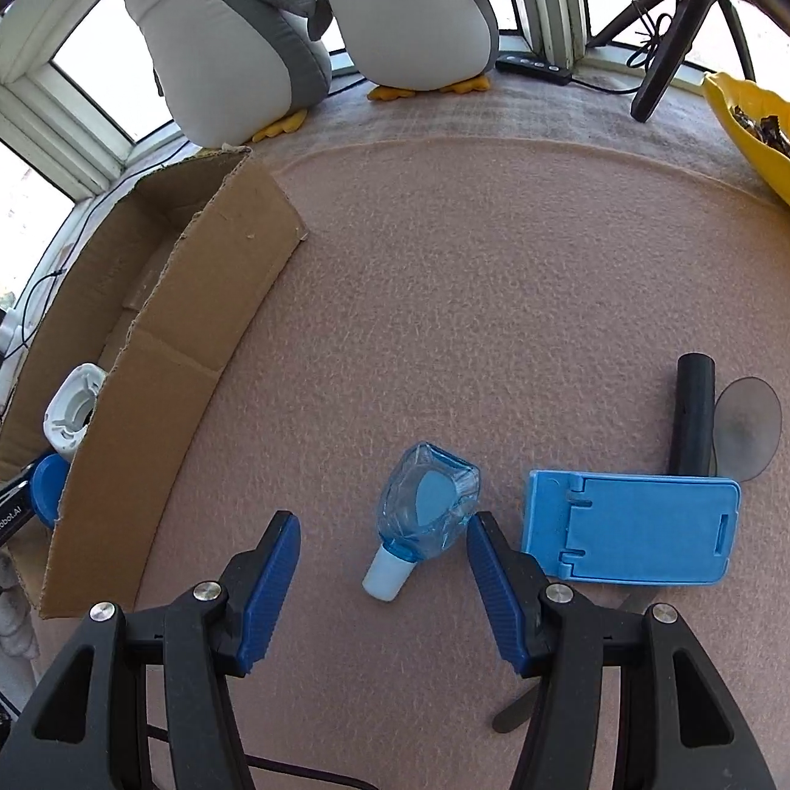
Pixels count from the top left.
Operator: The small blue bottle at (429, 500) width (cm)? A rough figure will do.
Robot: roughly 3 cm
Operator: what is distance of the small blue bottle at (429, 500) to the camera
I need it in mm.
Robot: Approximately 113 mm.
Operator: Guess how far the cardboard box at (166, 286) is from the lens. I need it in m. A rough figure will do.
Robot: The depth is 0.13 m.
